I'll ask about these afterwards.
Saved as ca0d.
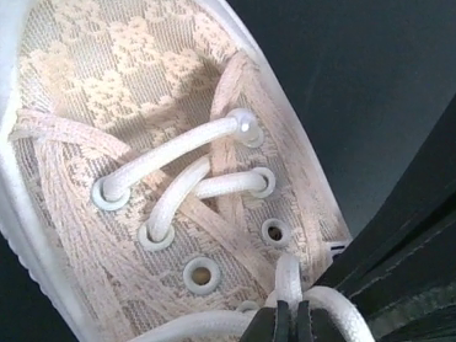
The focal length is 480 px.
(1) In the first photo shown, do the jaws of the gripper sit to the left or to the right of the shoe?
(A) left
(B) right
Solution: (B) right
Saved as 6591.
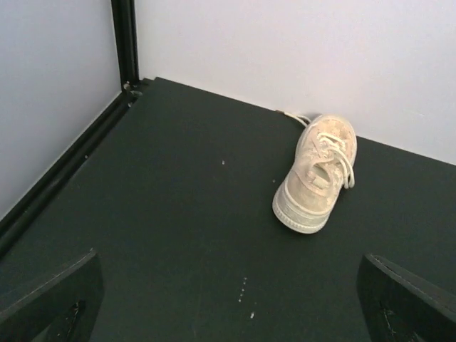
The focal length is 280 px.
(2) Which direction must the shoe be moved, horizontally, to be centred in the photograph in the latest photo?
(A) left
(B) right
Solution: (A) left
